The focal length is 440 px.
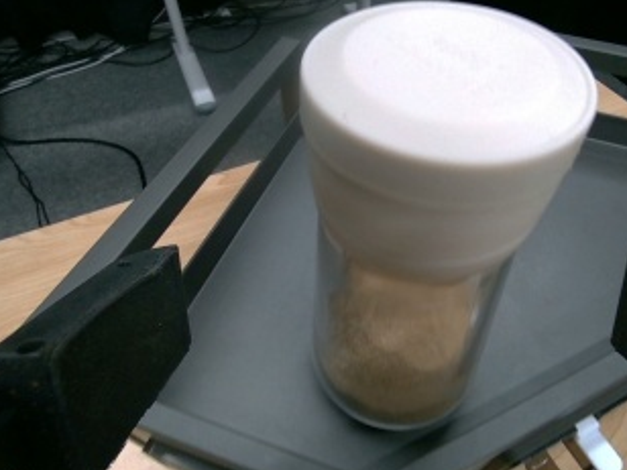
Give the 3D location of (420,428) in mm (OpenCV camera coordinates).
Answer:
(42, 76, 169)

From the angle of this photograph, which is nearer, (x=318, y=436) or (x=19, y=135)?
(x=318, y=436)

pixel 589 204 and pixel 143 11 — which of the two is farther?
pixel 143 11

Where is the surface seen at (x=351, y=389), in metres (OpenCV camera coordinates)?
(0.013, 0.054, 0.152)

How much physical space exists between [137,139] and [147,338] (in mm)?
1550

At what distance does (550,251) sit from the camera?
220 millimetres

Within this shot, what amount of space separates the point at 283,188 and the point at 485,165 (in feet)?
0.629

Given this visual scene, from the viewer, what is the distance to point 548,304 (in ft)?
0.662

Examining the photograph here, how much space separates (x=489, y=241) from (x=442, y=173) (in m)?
0.022

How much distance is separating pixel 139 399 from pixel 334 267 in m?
0.057

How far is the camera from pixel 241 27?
1.972m

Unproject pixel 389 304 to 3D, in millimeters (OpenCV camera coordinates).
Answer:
(20, 18, 111)

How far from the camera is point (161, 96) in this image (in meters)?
1.642

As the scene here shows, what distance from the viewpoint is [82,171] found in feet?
4.602

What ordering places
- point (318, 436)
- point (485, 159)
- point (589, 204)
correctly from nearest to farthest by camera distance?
point (485, 159), point (318, 436), point (589, 204)

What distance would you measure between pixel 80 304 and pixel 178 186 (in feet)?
0.423

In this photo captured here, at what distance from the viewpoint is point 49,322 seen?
0.218 feet

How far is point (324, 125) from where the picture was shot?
81mm

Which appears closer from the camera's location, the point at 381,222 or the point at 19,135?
the point at 381,222

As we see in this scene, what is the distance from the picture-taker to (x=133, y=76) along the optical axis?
173.6cm

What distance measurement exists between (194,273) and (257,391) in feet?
0.211

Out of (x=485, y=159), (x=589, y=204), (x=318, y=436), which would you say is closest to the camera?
(x=485, y=159)

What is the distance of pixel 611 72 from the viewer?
0.249 meters
